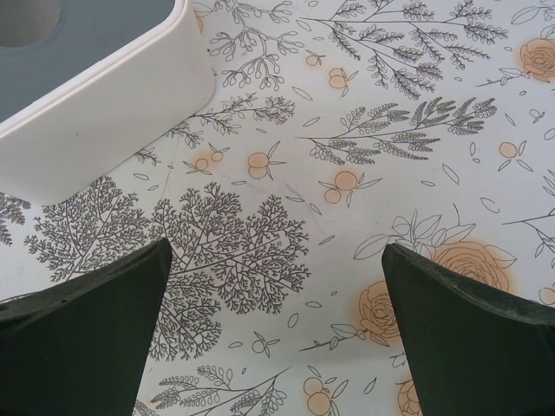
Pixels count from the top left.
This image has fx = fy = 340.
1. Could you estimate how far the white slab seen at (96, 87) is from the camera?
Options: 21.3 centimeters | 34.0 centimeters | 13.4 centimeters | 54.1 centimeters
13.4 centimeters
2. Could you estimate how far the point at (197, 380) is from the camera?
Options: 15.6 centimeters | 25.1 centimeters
15.6 centimeters
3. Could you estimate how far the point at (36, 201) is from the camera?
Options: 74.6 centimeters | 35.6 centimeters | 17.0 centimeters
17.0 centimeters
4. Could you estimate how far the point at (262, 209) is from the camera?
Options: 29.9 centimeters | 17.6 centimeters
17.6 centimeters
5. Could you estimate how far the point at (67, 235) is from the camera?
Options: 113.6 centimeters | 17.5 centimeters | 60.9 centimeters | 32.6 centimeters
17.5 centimeters
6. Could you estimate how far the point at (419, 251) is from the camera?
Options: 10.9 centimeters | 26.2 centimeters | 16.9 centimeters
16.9 centimeters
